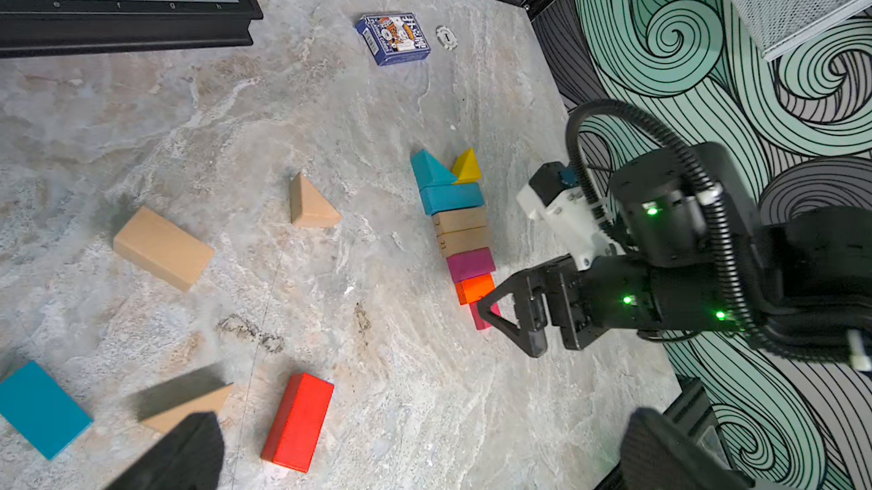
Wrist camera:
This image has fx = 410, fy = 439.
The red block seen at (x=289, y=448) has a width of 3.4 cm.
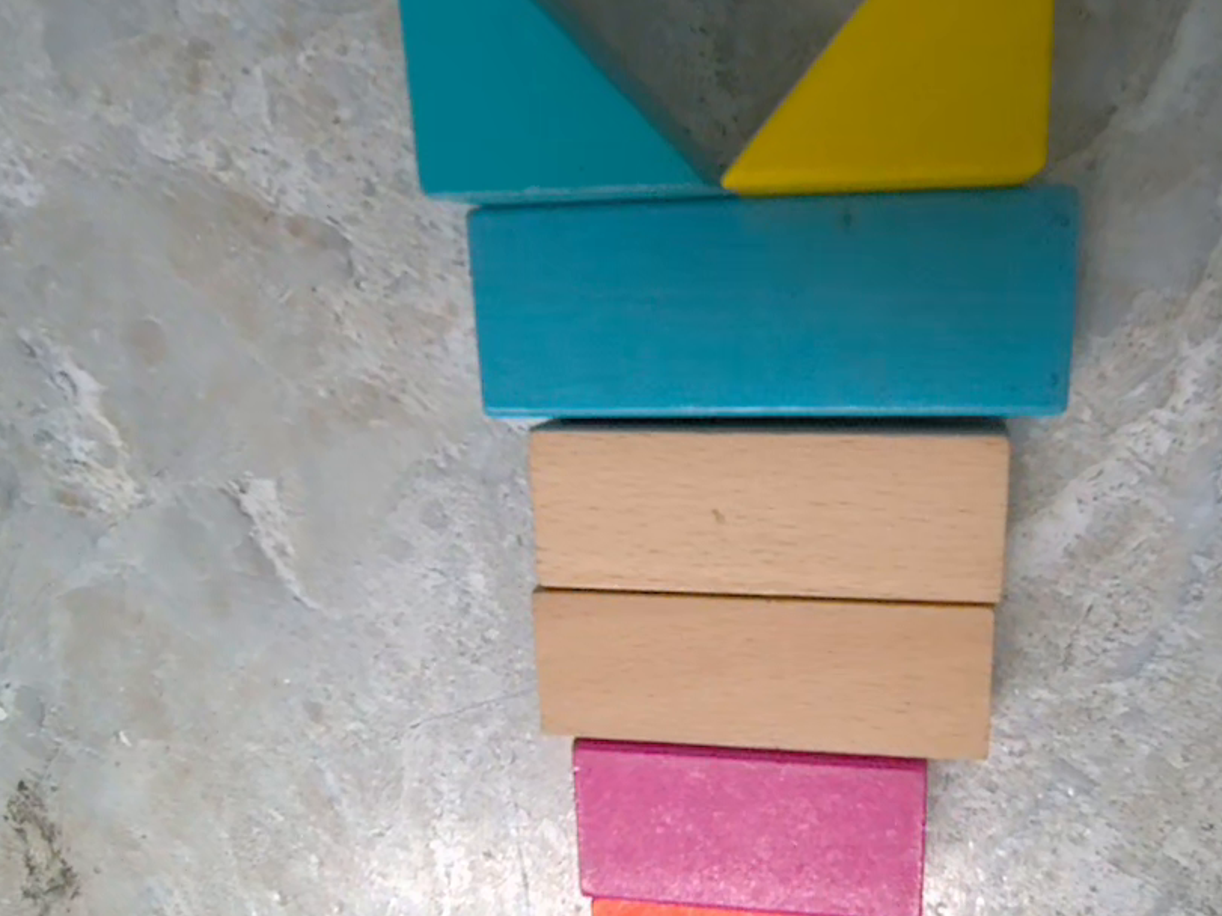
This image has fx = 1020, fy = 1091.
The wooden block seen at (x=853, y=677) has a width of 2.3 cm.
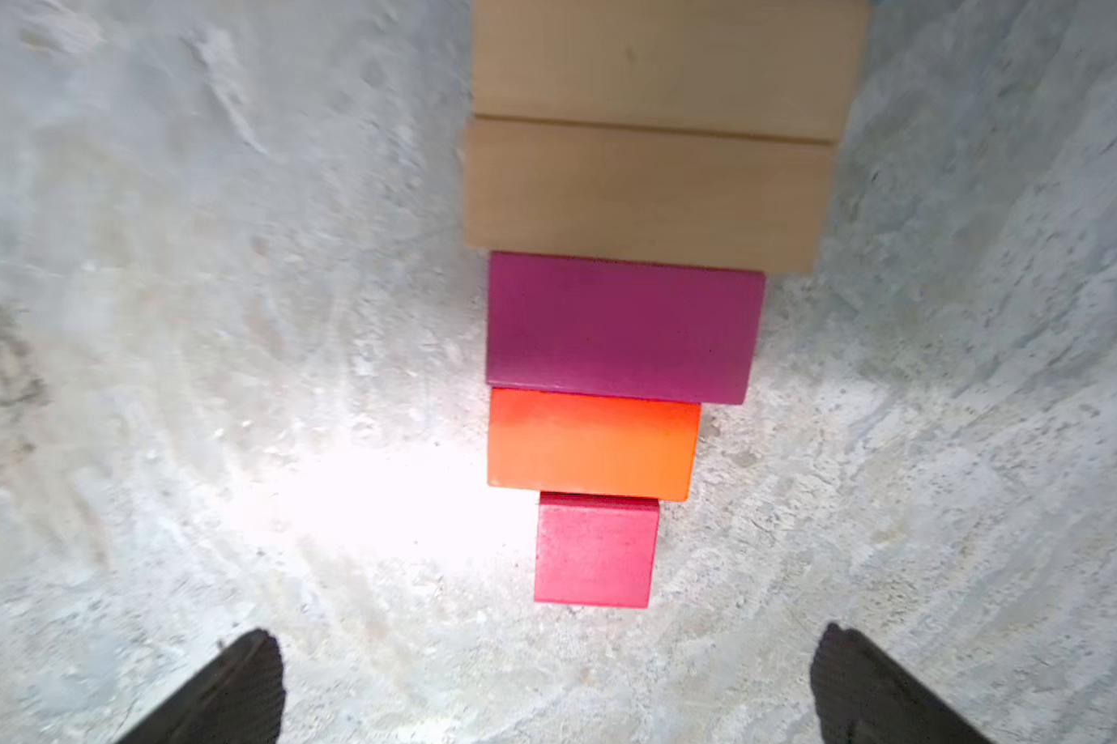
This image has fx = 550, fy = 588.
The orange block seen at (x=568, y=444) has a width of 2.3 cm.
